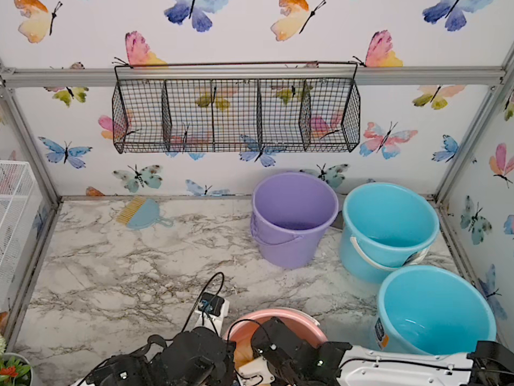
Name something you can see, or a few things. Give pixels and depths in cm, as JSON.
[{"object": "purple plastic bucket", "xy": [292, 216], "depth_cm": 96.4}]
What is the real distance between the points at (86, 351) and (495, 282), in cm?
102.5
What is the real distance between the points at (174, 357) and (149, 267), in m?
0.573
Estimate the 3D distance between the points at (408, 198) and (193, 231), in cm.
57.1
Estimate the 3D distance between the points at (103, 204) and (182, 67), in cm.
49.0
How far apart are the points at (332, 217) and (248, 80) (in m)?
0.374
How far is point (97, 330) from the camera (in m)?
0.964
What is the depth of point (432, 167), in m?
1.182
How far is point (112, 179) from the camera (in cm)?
122.0
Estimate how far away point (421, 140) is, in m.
1.120
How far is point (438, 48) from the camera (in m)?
0.917
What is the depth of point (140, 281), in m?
1.049
